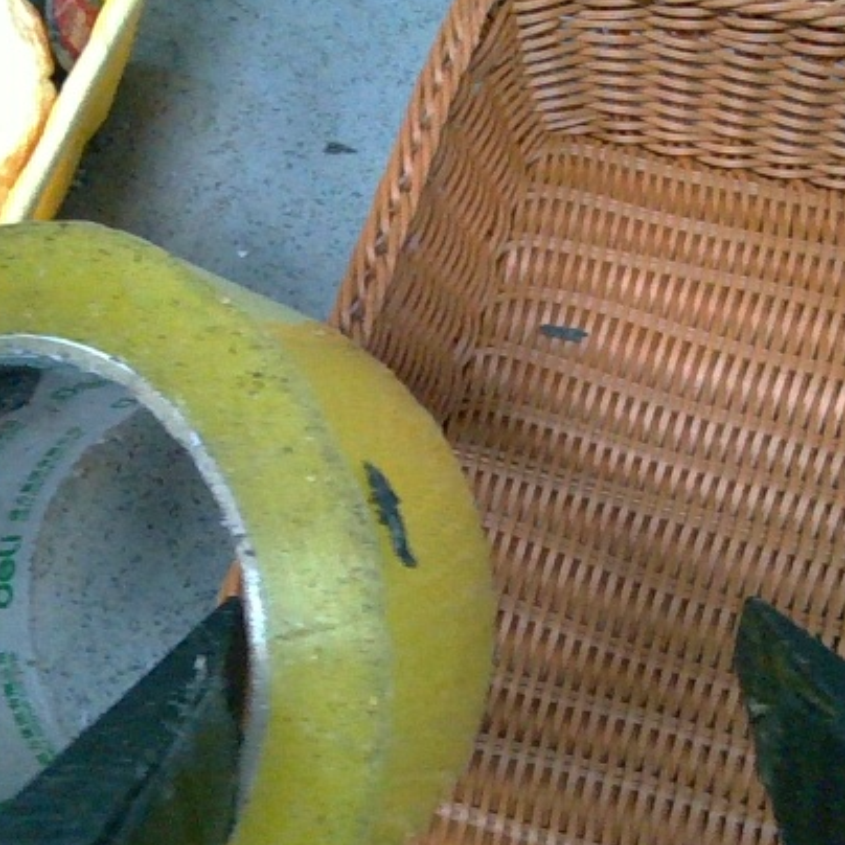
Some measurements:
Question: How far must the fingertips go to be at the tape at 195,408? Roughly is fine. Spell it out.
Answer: four centimetres

